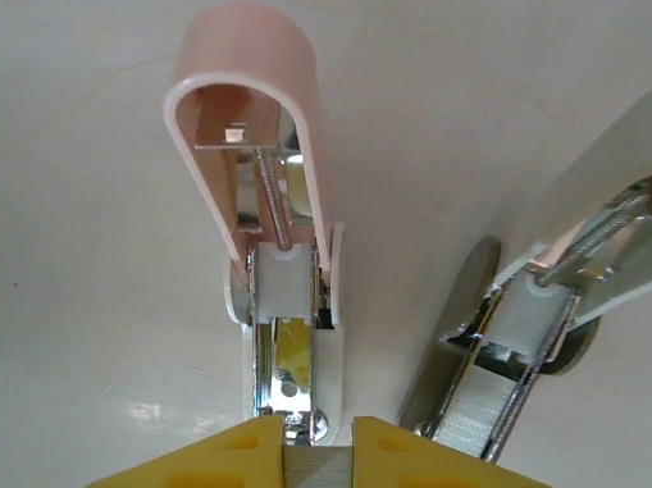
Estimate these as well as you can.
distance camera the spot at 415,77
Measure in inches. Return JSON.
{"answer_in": 5.2}

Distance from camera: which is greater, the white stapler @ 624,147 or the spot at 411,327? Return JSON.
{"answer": "spot at 411,327"}

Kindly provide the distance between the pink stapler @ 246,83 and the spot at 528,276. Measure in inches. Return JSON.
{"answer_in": 3.0}

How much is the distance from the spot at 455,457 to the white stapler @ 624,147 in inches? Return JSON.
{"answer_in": 2.0}

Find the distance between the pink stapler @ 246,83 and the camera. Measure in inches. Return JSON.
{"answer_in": 2.7}

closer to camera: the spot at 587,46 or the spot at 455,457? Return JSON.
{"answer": "spot at 455,457"}

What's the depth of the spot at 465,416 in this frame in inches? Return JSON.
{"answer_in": 4.8}

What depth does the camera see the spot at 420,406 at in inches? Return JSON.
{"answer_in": 5.1}

